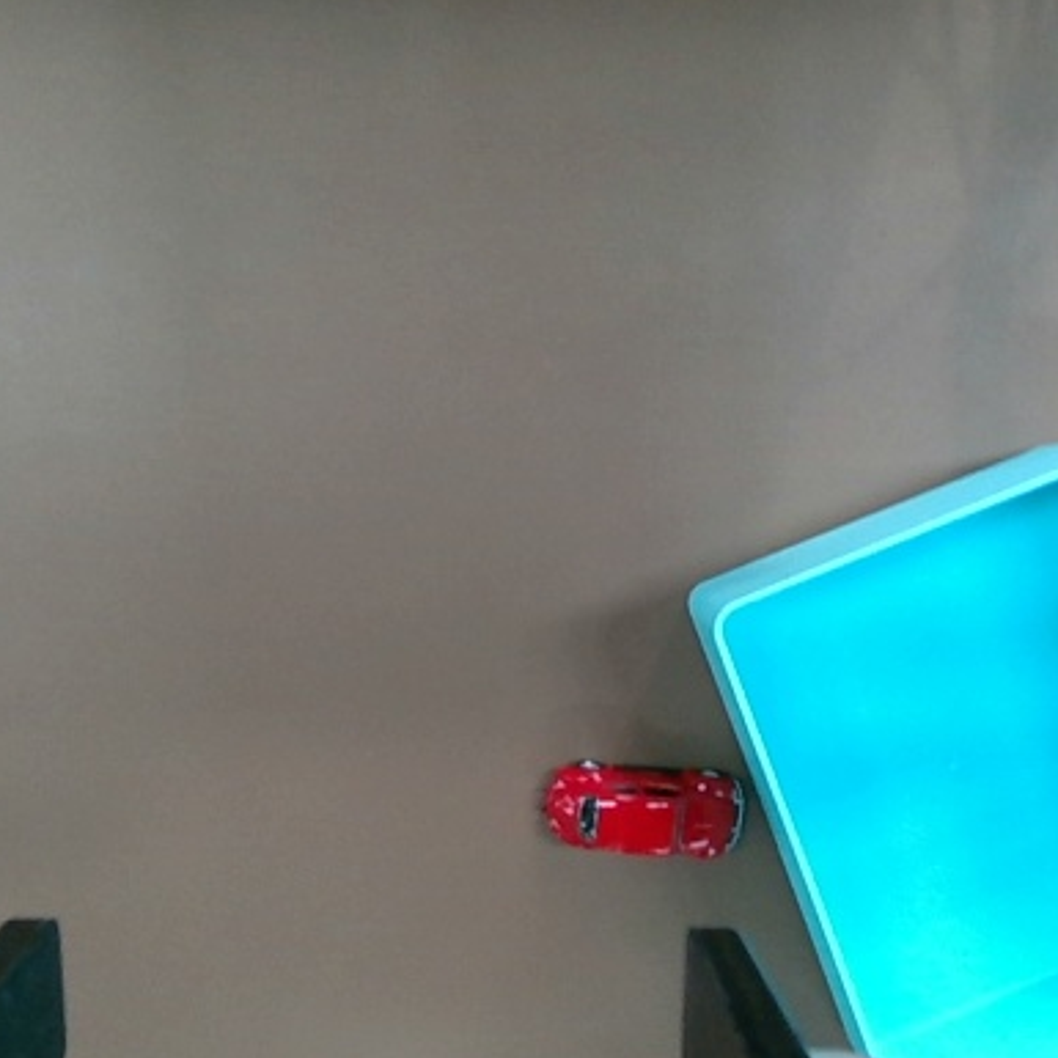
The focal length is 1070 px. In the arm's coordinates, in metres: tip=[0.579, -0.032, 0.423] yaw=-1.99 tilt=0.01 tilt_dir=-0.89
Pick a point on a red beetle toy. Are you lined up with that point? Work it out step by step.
Red beetle toy: at (641, 809)
Spot straight below the gripper: (422, 591)
Gap right in the picture ≈ 0.117 m
Gap up in the picture ≈ -0.118 m
Picture right, in the arm's axes = (cos(yaw), sin(yaw)) = (cos(-1.99), sin(-1.99)) = (-0.407, -0.913)
Picture up, in the arm's axes = (-sin(yaw), cos(yaw)) = (0.913, -0.407)
Move = gap right × picture right + gap up × picture up = 0.117 × (-0.407, -0.913) + (-0.118) × (0.913, -0.407) = (-0.155, -0.059) m
Goal = tip + move = (0.579, -0.032) + (-0.155, -0.059) = (0.424, -0.091) m
Distance to move = √((-0.155)² + (-0.059)²) = 0.166 m
Lined up (within 0.02 m)? 0.166 ≥ 0.02, so no
